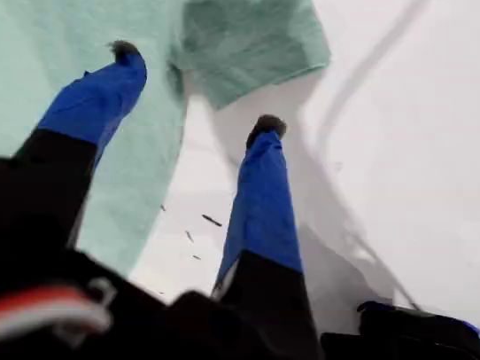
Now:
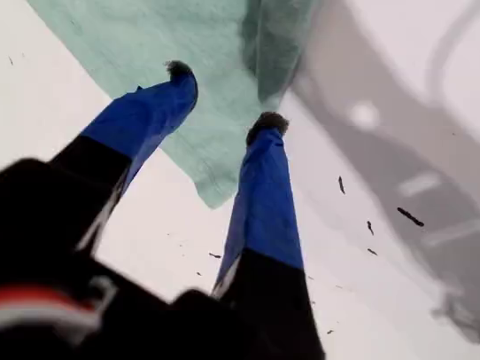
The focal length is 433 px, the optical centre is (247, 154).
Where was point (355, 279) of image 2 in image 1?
[182, 274]
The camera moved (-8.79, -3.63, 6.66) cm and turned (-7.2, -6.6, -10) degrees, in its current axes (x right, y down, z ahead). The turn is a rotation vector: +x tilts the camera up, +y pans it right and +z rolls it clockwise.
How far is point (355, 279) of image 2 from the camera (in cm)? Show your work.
Same point in image 1: (182, 274)
Lens distortion: small
Without the rotation = (182, 274) rotated by (7.2, 6.6, 10) degrees = (219, 208)
Parallax in x = 219 − 355 = -136 px
Pixels from centre = 219 − 247 = -28 px
Depth = (focal length × move right − pixels from centre × move ahead) / parallax = (433 × (-8.79) − (-28) × 6.66) / (-136) = (-3806.07 − (-186.48)) / (-136) = -3619.59 / (-136) = 26.6 cm
